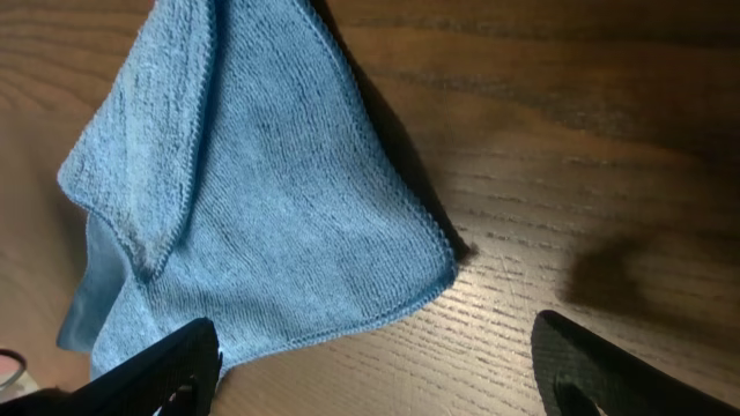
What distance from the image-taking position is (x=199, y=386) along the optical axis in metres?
0.088

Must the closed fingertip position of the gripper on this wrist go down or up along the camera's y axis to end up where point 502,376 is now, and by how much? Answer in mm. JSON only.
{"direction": "down", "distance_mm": 19}

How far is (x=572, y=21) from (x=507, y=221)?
2.00 inches

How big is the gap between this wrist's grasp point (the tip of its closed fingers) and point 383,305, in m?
0.037

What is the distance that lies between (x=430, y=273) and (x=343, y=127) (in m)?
0.054

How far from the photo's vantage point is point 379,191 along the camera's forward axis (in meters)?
0.119

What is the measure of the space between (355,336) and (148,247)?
4.44 inches

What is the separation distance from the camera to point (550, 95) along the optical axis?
9.0cm

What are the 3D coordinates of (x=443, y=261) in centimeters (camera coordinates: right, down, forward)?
(2.3, 1.7, 11.2)

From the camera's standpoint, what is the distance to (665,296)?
8.8 centimetres

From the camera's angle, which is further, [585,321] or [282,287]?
[282,287]

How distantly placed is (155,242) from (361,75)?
0.132 metres

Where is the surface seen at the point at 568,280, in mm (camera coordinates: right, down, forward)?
(53, 20, 99)

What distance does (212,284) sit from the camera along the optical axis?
18.1 centimetres

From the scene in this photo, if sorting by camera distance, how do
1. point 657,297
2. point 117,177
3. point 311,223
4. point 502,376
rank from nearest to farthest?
point 657,297, point 502,376, point 311,223, point 117,177

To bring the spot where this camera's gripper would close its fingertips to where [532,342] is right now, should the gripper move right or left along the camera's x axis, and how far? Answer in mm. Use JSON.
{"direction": "right", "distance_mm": 40}

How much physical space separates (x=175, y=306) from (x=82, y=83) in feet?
0.506

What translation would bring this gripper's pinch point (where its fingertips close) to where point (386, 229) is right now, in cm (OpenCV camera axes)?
(0.7, -2.7, 3.0)

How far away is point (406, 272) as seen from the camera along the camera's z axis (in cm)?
12.5

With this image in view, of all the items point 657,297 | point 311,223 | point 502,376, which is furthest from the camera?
point 311,223

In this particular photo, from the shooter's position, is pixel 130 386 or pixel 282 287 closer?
pixel 130 386

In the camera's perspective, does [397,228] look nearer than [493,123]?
No

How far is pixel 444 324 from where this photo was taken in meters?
0.125

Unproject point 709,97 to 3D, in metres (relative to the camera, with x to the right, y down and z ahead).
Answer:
(0.069, -0.022, 0.075)

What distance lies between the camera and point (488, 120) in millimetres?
100

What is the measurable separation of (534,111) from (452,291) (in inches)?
2.33

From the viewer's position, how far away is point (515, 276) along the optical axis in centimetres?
10.7
